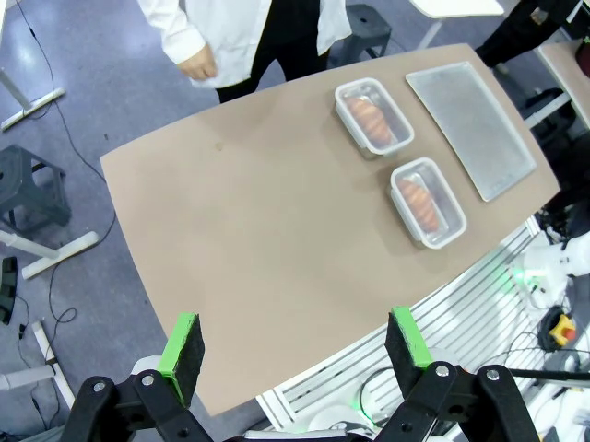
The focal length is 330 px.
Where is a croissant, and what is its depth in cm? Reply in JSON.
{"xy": [418, 198], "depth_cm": 70.6}
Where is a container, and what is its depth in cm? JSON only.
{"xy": [373, 120], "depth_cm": 77.4}
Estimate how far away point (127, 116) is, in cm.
161.6
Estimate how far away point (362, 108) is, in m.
0.78
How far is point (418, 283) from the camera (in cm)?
69.3
